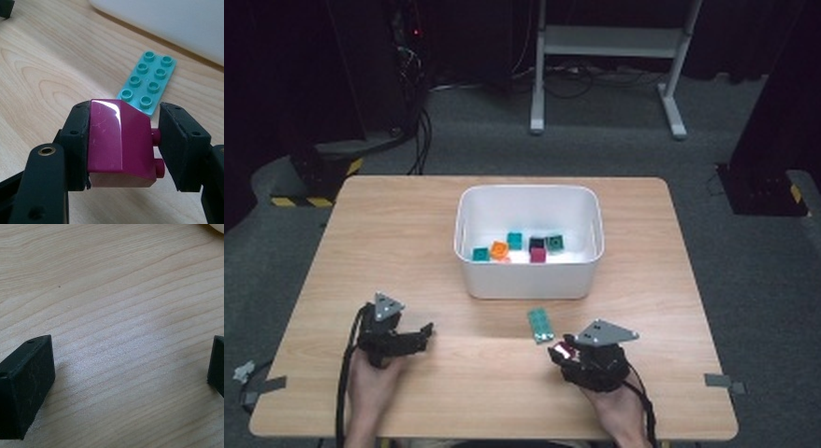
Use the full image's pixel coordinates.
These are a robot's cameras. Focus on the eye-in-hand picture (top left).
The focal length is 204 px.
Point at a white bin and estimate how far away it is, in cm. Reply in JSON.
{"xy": [215, 32], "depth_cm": 15.6}
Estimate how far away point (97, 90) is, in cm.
18.1
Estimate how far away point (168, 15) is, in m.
0.174
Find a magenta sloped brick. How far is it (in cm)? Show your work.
Position in the image: (118, 142)
Edges: (125, 103), (125, 187)
Apparent size = 187 − 103 = 84 px
Real size ≈ 3.8 cm
Distance = focal length × real size / apparent size = 204 × 3.8 / 84 = 9.2 cm
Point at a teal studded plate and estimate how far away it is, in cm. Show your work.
Position in the image: (147, 81)
Edges: (132, 71), (164, 89)
Apparent size = √((164 − 132)² + (89 − 71)²) = 37 px
Real size ≈ 3.1 cm
Distance = focal length × real size / apparent size = 204 × 3.1 / 37 = 17.1 cm
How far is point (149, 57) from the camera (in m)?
0.178
